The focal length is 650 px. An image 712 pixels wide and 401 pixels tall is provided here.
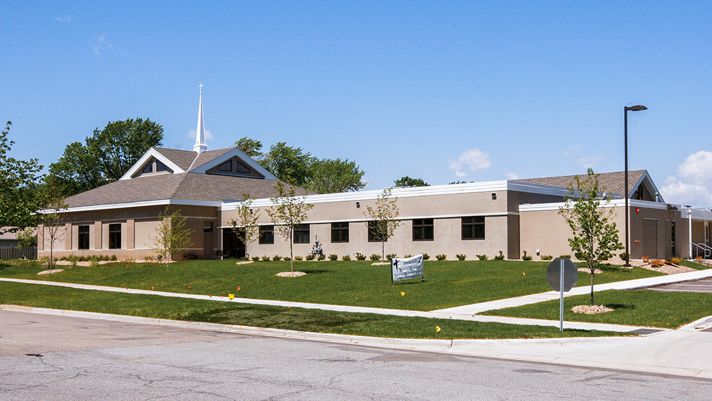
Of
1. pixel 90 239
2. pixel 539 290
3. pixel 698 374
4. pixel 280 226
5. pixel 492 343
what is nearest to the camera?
pixel 698 374

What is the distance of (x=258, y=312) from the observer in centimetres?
1898

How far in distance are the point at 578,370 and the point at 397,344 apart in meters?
4.29

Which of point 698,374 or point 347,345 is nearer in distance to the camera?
point 698,374

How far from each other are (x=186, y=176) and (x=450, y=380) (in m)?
42.0

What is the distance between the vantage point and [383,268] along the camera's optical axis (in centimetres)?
3131

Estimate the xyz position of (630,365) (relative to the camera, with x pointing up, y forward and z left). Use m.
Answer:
(-2.86, 11.34, -4.77)

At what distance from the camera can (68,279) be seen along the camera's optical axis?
32500mm

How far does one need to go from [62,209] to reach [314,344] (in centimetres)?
4185

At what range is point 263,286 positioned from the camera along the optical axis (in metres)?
26.2

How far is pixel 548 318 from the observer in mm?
16844

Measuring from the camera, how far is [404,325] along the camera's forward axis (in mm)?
15844

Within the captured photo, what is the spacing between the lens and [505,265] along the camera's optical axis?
3097 cm

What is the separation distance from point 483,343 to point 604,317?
5.02 metres

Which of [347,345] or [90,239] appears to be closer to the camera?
[347,345]

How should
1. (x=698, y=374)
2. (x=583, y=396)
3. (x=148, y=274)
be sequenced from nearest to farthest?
(x=583, y=396)
(x=698, y=374)
(x=148, y=274)

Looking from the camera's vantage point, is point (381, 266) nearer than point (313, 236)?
Yes

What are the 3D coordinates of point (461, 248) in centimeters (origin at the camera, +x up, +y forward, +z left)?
(-271, 3709, -602)

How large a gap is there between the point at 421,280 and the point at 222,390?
58.8 ft

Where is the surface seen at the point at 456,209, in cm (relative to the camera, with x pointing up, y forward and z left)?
(-54, 3719, -570)

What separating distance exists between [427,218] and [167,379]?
29699 mm

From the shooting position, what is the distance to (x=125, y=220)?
151ft

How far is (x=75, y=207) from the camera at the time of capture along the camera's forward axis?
48.3 m
